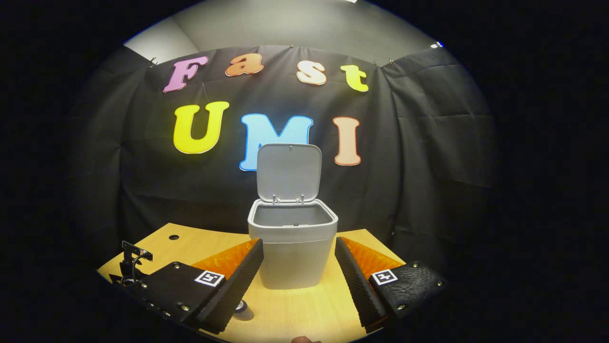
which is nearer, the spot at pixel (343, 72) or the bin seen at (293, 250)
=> the bin seen at (293, 250)
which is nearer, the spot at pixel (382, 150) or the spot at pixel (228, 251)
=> the spot at pixel (228, 251)
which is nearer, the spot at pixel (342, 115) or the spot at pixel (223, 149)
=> the spot at pixel (223, 149)
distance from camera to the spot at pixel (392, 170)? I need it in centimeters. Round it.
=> 82 cm
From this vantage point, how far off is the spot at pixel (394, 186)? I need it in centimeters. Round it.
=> 83 cm
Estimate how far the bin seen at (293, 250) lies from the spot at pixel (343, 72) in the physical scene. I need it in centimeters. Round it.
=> 108 cm
